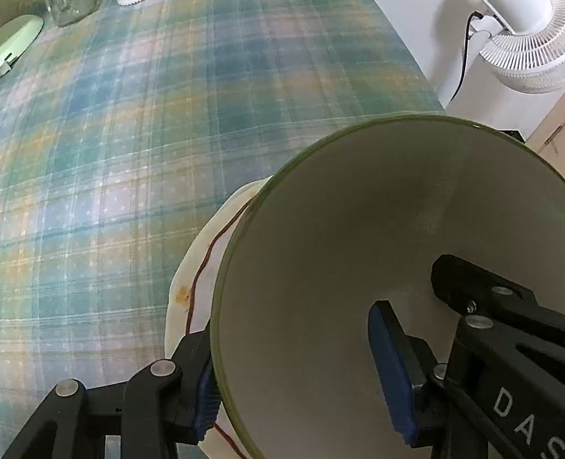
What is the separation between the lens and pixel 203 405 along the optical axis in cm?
7.2

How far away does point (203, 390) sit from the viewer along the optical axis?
0.244 ft

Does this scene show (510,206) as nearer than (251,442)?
No

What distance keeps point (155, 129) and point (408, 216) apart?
0.226m

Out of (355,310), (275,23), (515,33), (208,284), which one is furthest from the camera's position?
(515,33)

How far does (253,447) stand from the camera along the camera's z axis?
7.0 centimetres

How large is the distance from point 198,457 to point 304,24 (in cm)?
40.6

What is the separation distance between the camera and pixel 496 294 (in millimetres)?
81

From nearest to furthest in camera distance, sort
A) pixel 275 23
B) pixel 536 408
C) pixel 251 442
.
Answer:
pixel 536 408, pixel 251 442, pixel 275 23

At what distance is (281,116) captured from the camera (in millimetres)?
266

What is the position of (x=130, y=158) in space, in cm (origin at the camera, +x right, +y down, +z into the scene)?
(-12.6, -5.7, 25.4)

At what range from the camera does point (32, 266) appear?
0.713 ft

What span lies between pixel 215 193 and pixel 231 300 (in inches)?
6.33

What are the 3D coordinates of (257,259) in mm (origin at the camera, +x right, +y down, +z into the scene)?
(-7, 9, 97)

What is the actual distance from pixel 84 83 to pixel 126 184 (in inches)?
6.45

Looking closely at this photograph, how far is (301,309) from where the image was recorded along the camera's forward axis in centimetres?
11.6

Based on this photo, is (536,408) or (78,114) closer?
(536,408)

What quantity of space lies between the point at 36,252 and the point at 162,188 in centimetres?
12.4

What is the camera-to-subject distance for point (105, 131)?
0.266 metres

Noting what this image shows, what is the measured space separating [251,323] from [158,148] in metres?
0.208

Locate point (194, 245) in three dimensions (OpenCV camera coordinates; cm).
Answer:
(-4.9, 0.9, 18.0)

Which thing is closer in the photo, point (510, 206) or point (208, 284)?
point (510, 206)

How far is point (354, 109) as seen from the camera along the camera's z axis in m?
0.270
